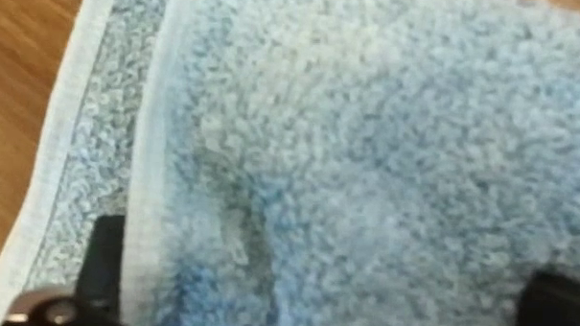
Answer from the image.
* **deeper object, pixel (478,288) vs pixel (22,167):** Pixel (22,167)
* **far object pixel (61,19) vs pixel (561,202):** Pixel (61,19)
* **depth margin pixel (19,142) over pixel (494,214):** 4.6 centimetres
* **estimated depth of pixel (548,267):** 13.1 centimetres
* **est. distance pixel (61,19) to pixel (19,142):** 3.5 centimetres
